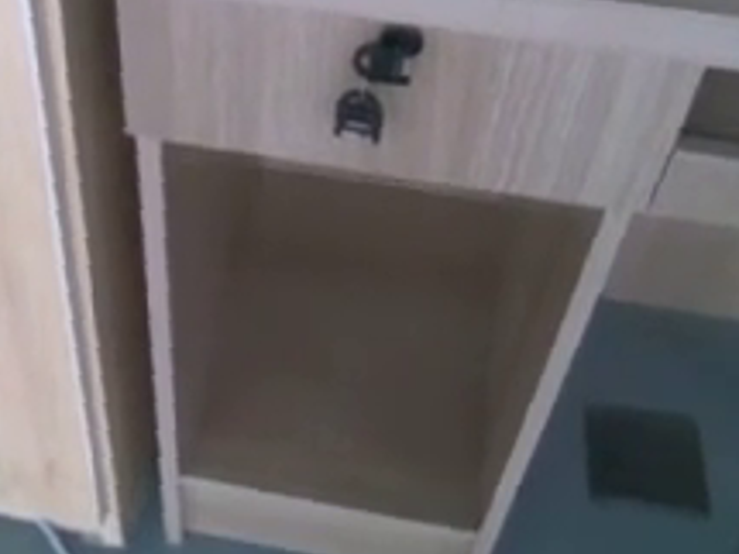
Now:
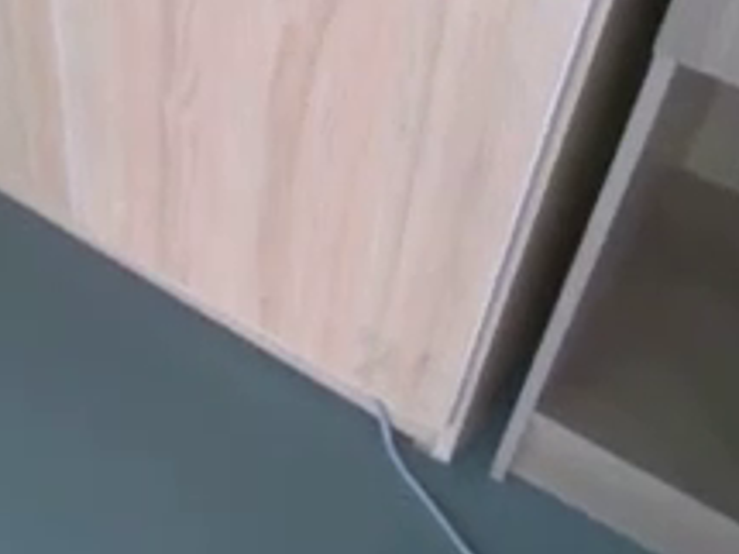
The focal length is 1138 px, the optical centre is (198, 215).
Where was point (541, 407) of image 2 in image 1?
[185, 471]
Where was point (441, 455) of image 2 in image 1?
[113, 541]
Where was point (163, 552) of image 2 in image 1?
out of view
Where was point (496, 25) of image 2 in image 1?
out of view
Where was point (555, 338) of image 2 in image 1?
[165, 410]
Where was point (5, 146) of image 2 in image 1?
out of view
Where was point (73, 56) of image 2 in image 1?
out of view
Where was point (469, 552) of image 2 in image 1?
out of view
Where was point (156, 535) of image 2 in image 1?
out of view
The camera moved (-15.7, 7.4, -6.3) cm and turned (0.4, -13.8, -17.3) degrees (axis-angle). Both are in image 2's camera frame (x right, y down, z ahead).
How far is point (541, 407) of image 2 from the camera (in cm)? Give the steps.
In image 1: (185, 471)
Lens distortion: small
Corrected for the turn = (185, 471) rotated by (-0.4, 13.8, 17.3) degrees = (380, 510)
Disparity in x = 380 - 541 = -161 px
Pixels from centre = 380 - 198 = 182 px
Depth = (focal length * move right - pixels from centre * move ahead) / disparity = (1138 * (-15.7) - 182 * (-6.3)) / (-161) = (-17866.6 - (-1146.6)) / (-161) = -16720 / (-161) = 103.9 cm
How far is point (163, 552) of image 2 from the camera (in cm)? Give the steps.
In image 1: out of view, so can't triangulate
Depth by eye: about 106.1 cm
